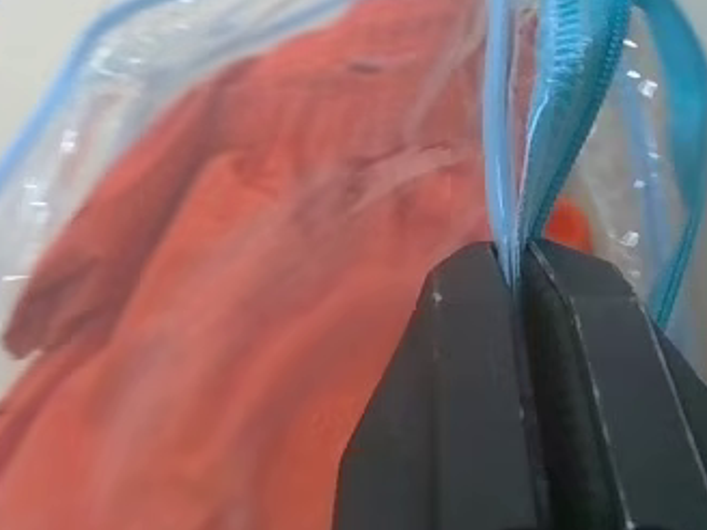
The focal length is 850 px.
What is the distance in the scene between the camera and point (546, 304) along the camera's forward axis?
3.08 inches

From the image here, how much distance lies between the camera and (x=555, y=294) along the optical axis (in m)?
0.077

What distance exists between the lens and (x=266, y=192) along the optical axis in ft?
0.698

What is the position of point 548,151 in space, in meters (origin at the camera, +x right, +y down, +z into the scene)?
(0.022, -0.013, 0.093)

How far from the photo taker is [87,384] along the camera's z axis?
206mm

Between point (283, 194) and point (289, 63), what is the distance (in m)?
0.045

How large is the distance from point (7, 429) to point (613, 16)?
18.1 centimetres

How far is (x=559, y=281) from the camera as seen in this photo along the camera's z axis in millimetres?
79

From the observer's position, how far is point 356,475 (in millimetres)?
64

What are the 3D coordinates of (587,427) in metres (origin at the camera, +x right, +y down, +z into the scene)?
(0.018, 0.012, 0.064)

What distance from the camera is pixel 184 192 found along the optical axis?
22.7 centimetres

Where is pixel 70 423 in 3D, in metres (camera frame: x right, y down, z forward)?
(-0.064, 0.036, 0.200)

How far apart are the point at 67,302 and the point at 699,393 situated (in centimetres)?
19.4

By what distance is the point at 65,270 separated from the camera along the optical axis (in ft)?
0.774

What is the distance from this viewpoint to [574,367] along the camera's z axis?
0.069 meters

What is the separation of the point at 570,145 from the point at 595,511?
0.149 feet
